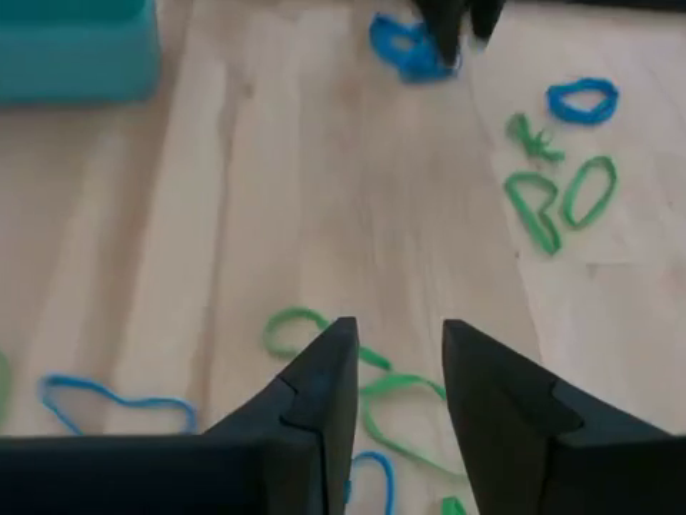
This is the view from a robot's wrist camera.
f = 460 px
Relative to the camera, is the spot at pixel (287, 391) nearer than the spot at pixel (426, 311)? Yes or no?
Yes.
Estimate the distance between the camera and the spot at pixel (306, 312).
26.5cm.
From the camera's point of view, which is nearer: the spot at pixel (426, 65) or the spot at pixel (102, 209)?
The spot at pixel (102, 209).
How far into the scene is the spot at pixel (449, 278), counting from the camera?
28.5cm.
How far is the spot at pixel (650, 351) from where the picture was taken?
27.1cm.
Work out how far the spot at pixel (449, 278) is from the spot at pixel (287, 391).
22.8cm.
